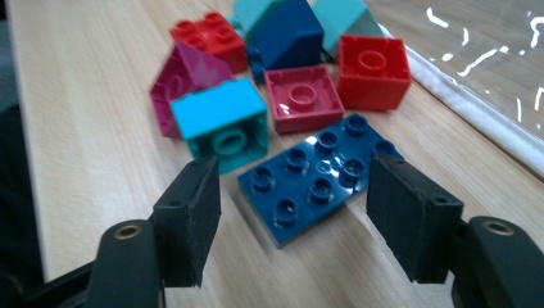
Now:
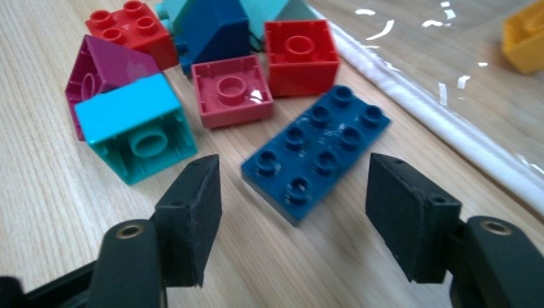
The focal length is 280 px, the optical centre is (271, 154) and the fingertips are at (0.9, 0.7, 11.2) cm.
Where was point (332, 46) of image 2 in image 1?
[406, 65]
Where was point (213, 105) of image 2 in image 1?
[284, 111]
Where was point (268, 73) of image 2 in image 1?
[338, 84]
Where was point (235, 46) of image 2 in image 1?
[305, 56]
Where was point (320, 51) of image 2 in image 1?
[392, 68]
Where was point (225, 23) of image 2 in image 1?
[302, 34]
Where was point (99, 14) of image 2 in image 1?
[183, 23]
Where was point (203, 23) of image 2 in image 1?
[279, 34]
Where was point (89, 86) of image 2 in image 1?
[174, 88]
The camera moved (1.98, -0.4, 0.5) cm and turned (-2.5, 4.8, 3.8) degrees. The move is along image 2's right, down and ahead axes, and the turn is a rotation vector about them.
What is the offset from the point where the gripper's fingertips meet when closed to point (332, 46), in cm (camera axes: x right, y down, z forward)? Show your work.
Same point in image 1: (406, 65)
Lens distortion: small
With the camera's turn undone = (406, 65) rotated by (2.5, -4.8, -3.8) degrees = (374, 47)
Disparity in x = 374 - 332 = 42 px
Pixels from centre = 374 - 271 = 103 px
Depth = (focal length * move right - pixels from centre * move ahead) / disparity = (280 * 1.98 - 103 * 0.5) / 42 = (554.4 - 51.5) / 42 = 502.9 / 42 = 12.0 cm
Right of the camera = (x - centre x) * depth / focal length = (332 - 271) * 12.0 / 280 = 2.6 cm
Down from the camera = (y - centre y) * depth / focal length = (46 - 154) * 12.0 / 280 = -4.6 cm
From the fingertips = (right, down, depth) - fingertips = (2.6, -4.6, 12.0) - (0.9, 0.7, 11.2) = (1.7, -5.3, 0.8) cm
Between the fingers? no
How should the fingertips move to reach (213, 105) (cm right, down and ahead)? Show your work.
Same point in image 1: (284, 111)
Lens distortion: small
With the camera's turn undone = (284, 111) rotated by (2.5, -4.8, -3.8) degrees = (257, 98)
Disparity in x = 257 - 213 = 44 px
Pixels from centre = 257 - 271 = -14 px
Depth = (focal length * move right - pixels from centre * move ahead) / disparity = (280 * 1.98 - (-14) * 0.5) / 44 = (554.4 - (-7)) / 44 = 561.4 / 44 = 12.8 cm
Right of the camera = (x - centre x) * depth / focal length = (213 - 271) * 12.8 / 280 = -2.7 cm
Down from the camera = (y - centre y) * depth / focal length = (105 - 154) * 12.8 / 280 = -2.2 cm
From the fingertips = (right, down, depth) - fingertips = (-2.7, -2.2, 12.8) - (0.9, 0.7, 11.2) = (-3.6, -2.9, 1.6) cm
Between the fingers? no
